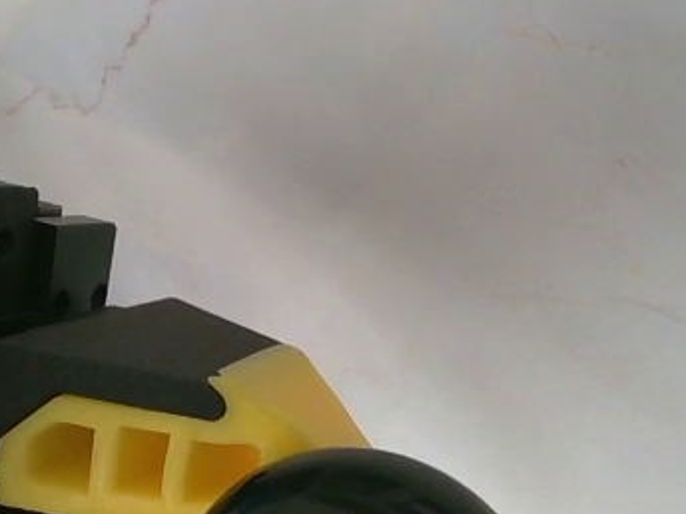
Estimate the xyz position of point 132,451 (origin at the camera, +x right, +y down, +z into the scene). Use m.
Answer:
(-0.032, 0.029, 0.113)

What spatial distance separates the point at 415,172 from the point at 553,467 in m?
0.117

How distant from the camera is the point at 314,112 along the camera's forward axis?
331 millimetres

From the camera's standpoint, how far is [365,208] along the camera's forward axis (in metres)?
0.312

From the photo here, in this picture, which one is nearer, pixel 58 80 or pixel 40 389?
pixel 40 389

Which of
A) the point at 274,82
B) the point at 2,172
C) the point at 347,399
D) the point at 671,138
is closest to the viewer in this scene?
the point at 671,138

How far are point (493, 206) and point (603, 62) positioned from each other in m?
0.059

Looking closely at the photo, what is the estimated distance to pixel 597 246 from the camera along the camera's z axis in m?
0.270

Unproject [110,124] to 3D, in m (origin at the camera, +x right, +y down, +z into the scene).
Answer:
(-0.116, -0.066, 0.386)

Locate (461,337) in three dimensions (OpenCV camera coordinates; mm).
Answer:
(41, 29, 284)

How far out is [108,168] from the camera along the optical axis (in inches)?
15.00

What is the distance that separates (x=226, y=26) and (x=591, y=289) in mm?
201

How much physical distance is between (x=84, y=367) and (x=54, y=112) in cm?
33.4

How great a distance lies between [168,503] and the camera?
11.2 cm

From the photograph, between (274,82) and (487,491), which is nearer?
(487,491)

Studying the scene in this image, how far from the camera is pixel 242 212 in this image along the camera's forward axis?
338 mm

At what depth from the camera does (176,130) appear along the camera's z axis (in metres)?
0.364

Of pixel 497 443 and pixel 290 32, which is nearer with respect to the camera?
pixel 497 443

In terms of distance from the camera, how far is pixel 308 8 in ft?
1.125

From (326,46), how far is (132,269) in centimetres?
13.3

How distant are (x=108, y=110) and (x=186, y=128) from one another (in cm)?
5.4

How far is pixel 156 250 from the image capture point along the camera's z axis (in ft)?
1.170

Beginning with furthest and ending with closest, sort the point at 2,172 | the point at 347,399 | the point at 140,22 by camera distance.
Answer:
the point at 2,172, the point at 140,22, the point at 347,399
